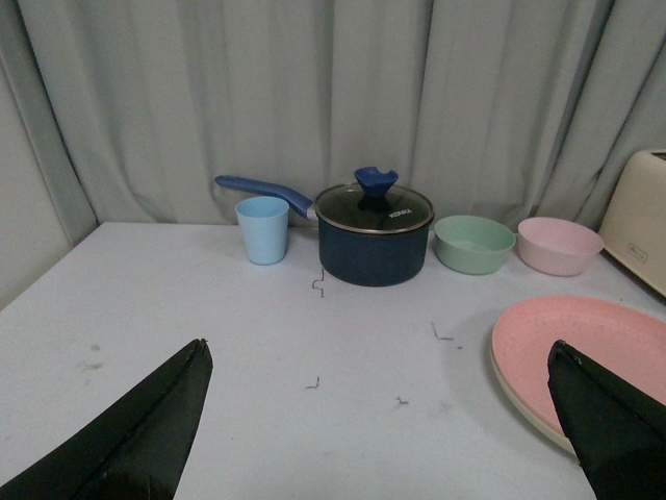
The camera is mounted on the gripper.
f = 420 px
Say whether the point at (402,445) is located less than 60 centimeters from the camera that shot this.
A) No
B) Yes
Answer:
B
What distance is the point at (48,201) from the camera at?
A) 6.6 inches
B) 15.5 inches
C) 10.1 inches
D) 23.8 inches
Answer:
D
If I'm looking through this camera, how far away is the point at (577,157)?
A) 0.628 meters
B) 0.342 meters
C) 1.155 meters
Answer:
A
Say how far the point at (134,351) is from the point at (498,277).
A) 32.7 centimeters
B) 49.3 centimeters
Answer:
B
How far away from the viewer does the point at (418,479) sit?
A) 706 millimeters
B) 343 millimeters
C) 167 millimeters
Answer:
B
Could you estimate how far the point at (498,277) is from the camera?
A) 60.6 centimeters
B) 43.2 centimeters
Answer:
A
